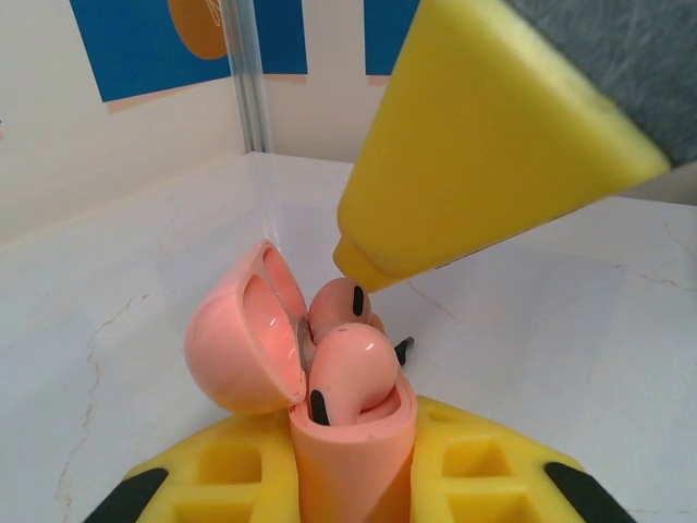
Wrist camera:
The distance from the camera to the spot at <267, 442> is 67 millimeters.
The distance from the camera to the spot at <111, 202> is 609 millimeters.
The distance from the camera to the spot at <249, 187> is 616 millimeters.
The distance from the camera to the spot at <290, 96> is 763 millimeters.
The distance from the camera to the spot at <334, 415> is 66 millimeters.
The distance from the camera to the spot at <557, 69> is 46 millimeters.
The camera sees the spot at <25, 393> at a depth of 287 millimeters.
